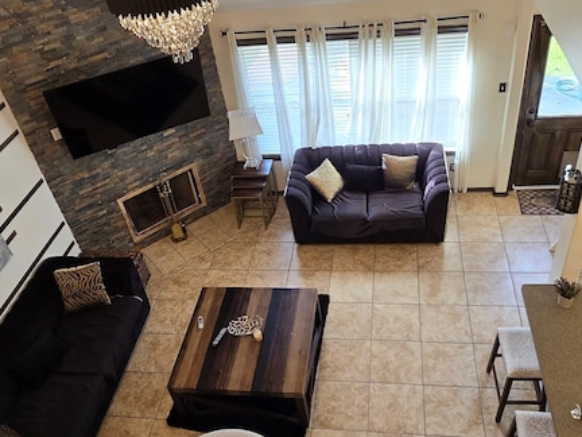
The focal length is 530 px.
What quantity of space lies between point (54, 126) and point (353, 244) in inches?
129

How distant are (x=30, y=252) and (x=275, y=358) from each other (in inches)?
99.6

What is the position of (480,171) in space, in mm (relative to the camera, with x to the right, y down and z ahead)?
(2289, -562, 6337)

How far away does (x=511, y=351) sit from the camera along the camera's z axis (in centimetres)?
374

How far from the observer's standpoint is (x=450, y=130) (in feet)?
20.3

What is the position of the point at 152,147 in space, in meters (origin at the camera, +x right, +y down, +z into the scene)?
(-1.51, -0.78, 5.78)

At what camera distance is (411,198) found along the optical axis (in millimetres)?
5814

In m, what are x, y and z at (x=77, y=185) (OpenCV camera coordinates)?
(-2.17, -0.34, 5.36)

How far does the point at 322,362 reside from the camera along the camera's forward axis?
4558 mm

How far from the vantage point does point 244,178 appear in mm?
6203

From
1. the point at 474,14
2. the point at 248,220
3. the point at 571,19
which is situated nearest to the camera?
the point at 571,19

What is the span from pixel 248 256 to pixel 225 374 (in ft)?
6.45

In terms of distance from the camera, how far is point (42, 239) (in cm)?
503

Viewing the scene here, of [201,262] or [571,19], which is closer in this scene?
[571,19]

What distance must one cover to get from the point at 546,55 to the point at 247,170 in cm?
350

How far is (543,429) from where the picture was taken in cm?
319

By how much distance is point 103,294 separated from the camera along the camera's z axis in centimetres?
486

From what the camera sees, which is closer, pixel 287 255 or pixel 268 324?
pixel 268 324

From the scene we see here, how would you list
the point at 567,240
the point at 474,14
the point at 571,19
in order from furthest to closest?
the point at 474,14
the point at 567,240
the point at 571,19

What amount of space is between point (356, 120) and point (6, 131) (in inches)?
143

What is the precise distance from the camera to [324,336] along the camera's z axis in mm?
4797

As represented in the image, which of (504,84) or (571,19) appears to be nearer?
(571,19)

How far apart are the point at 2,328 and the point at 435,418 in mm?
3589
